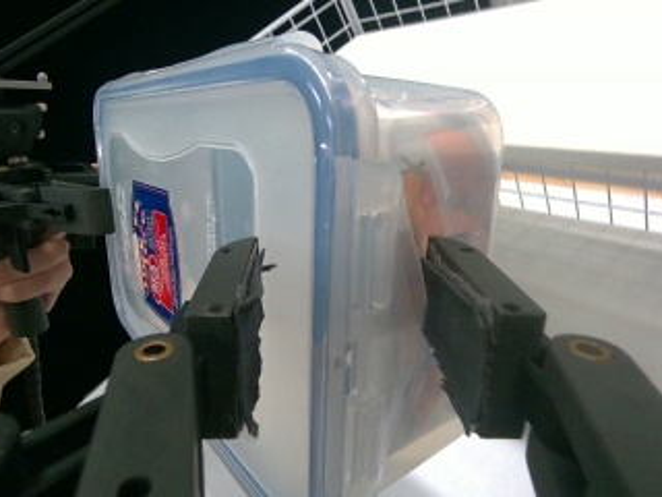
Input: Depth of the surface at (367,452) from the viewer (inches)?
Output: 3.9 inches
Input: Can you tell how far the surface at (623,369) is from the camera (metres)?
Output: 0.067 metres
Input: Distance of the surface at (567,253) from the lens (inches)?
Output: 14.8 inches
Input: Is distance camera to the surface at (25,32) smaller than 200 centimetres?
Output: yes
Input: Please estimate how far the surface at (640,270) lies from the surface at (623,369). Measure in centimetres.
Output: 32.6 centimetres
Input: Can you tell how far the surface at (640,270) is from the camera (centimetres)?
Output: 33.7 centimetres
